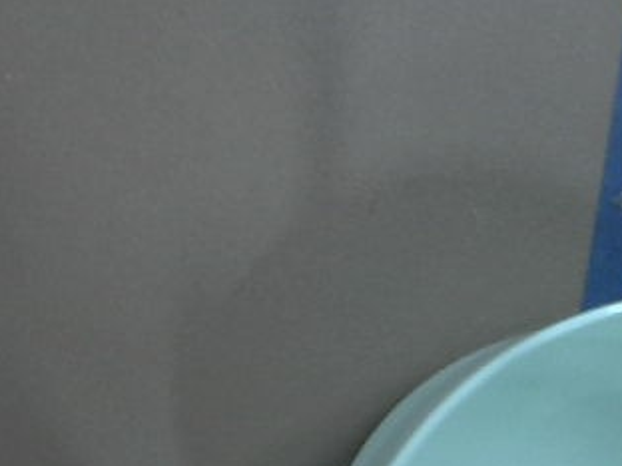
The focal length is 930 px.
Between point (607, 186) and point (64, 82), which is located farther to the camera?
point (607, 186)

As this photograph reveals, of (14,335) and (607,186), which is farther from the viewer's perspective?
(607,186)

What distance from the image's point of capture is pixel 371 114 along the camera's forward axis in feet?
0.595

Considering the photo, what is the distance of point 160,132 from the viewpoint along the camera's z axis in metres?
0.173

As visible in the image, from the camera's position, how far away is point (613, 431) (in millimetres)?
188

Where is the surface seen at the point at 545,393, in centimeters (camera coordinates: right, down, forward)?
(4.6, 3.2, 18.4)

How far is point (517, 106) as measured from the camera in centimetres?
18.8

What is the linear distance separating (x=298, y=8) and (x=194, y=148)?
1.31 inches

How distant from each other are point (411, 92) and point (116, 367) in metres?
0.078

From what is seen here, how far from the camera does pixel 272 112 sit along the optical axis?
0.177 metres

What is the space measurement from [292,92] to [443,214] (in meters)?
0.038

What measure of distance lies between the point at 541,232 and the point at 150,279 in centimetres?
7.9

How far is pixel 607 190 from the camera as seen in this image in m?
0.192

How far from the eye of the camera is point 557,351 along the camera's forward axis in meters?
0.179

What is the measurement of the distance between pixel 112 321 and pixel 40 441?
0.026 metres

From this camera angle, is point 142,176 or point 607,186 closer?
point 142,176

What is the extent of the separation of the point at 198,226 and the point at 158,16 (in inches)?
1.56

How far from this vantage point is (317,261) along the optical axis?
179mm

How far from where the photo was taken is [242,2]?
0.577 ft

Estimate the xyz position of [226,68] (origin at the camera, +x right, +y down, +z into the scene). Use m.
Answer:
(-0.016, -0.031, 0.175)

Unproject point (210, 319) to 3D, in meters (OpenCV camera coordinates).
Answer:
(-0.019, 0.016, 0.175)
